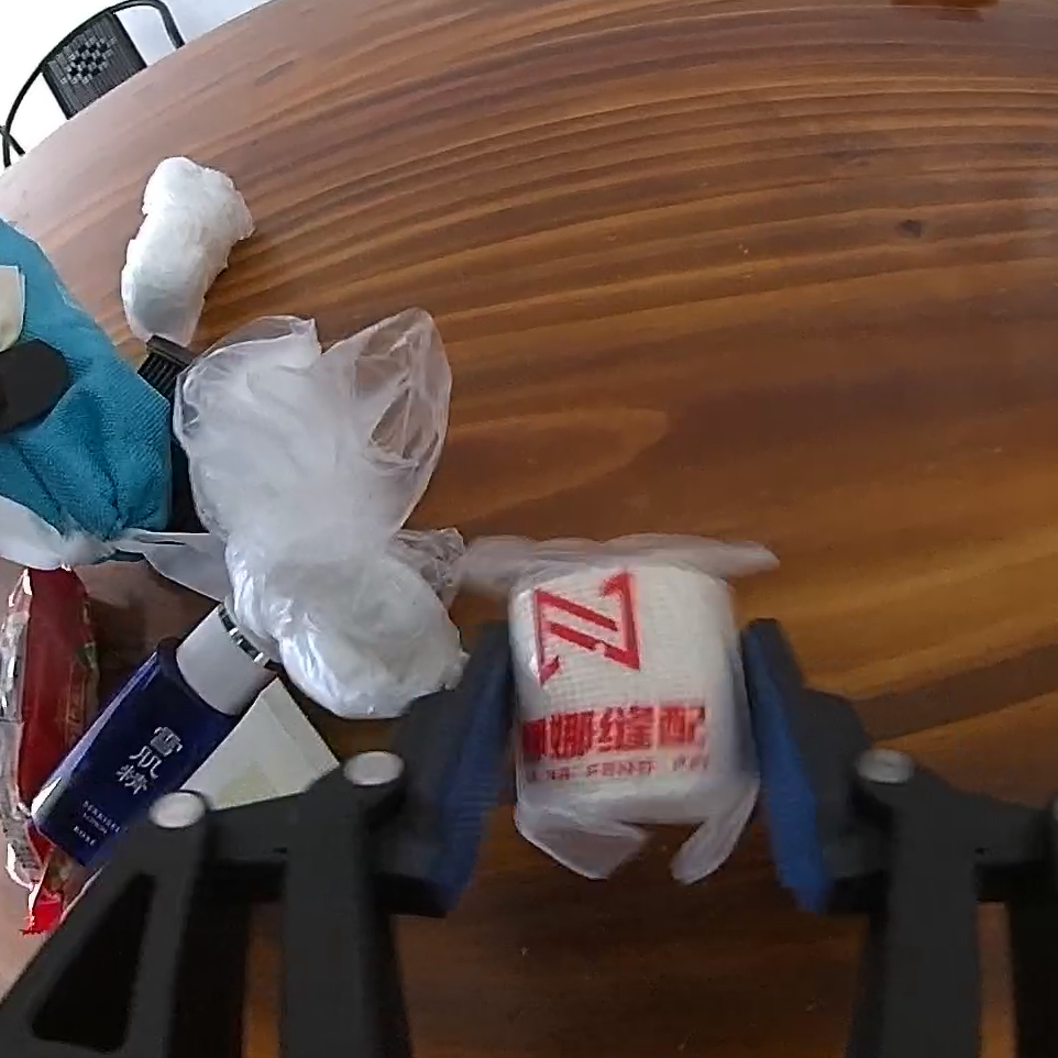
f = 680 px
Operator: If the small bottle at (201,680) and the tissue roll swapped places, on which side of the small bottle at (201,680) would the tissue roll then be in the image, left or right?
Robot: left
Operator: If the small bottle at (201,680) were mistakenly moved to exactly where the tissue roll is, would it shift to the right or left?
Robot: right
